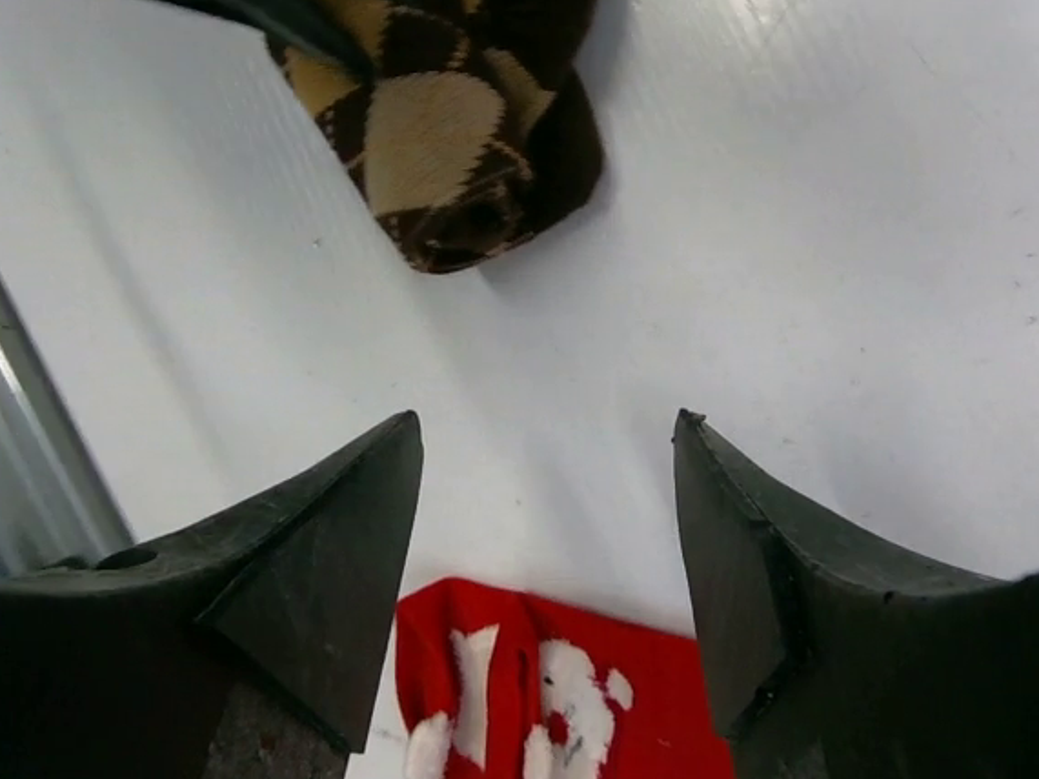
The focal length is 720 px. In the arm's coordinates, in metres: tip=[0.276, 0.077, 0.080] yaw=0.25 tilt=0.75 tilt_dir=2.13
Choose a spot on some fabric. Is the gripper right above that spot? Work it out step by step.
Fabric: pixel (524, 688)
Where the gripper would land: (620, 366)
Gap right in the picture ≈ -0.027 m
Gap up in the picture ≈ -0.103 m
Picture right, in the arm's axes = (cos(yaw), sin(yaw)) = (cos(0.25), sin(0.25)) = (0.969, 0.247)
Picture up, in the arm's axes = (-sin(yaw), cos(yaw)) = (-0.247, 0.969)
Move = gap right · picture right + gap up · picture up = -0.027 · (0.969, 0.247) + (-0.103) · (-0.247, 0.969) = (-0.001, -0.106) m
New position = tip + move = (0.276, 0.077) + (-0.001, -0.106) = (0.275, -0.029) m
Length of the move = √((-0.001)² + (-0.106)²) = 0.106 m
Lined up (within 0.02 m)? 0.106 ≥ 0.02, so no
